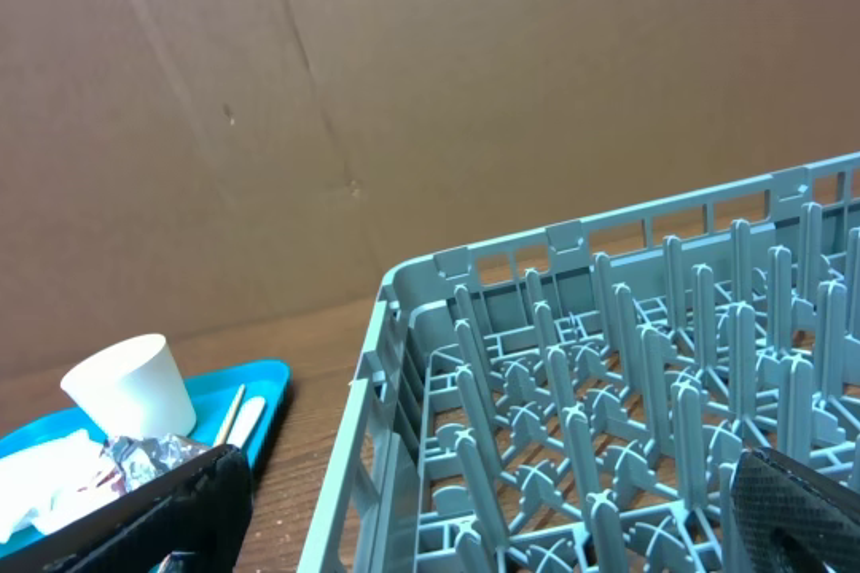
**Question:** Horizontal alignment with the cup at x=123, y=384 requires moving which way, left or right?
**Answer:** Left!

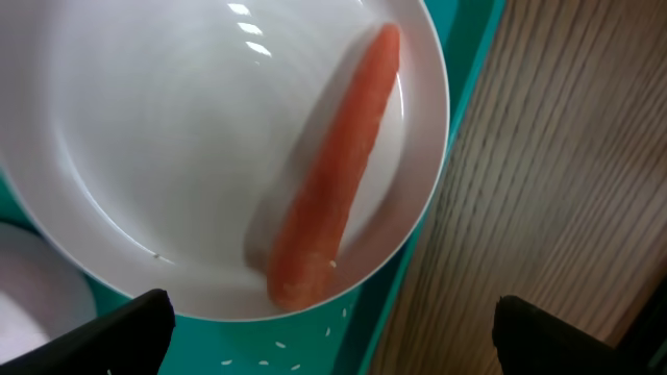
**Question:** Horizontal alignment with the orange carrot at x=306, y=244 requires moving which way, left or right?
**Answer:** Left!

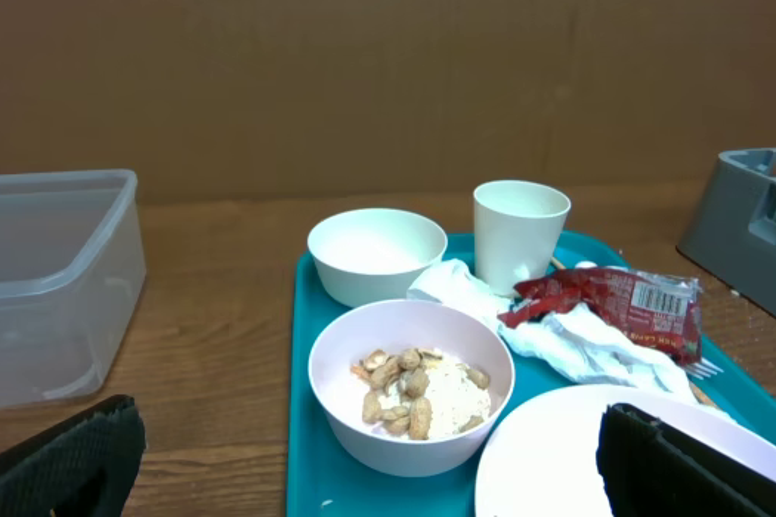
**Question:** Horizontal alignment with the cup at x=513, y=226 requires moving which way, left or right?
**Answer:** Right!

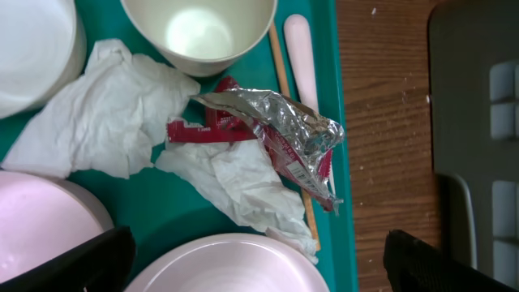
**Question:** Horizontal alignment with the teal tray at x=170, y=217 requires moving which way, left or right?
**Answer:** Left!

